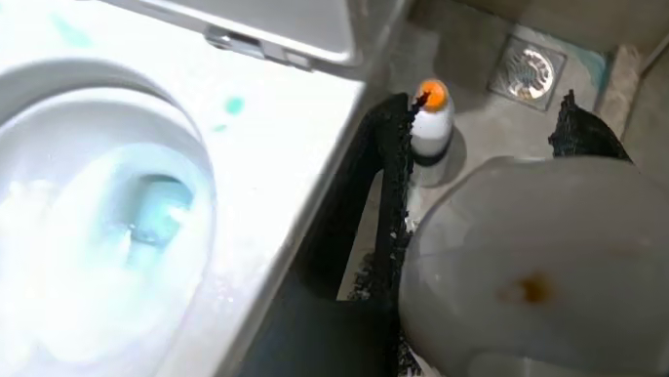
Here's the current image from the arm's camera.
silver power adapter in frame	false
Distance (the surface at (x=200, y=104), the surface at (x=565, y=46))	0.640 m
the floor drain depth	0.953 m
